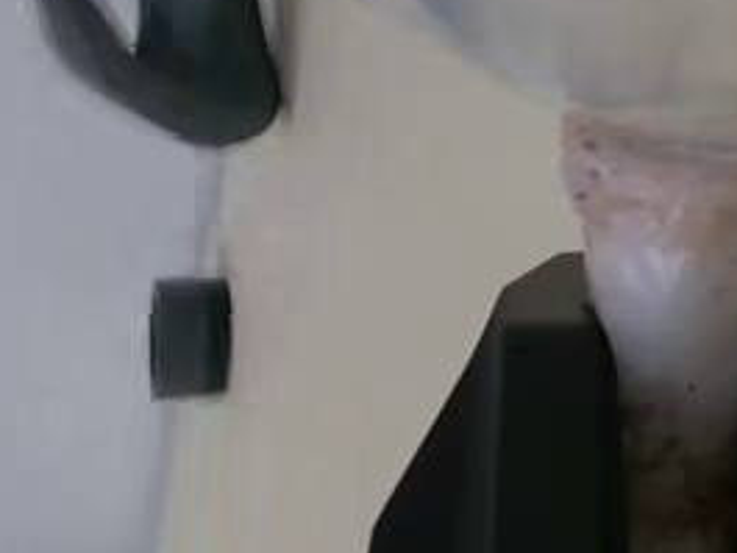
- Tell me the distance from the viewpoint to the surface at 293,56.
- 42.0 cm
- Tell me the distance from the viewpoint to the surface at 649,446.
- 7.3 cm
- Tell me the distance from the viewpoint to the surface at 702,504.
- 7.5 cm
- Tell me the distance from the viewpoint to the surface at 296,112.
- 42.0 cm
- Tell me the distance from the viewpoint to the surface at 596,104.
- 6.3 cm
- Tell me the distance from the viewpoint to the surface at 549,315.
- 7.4 cm
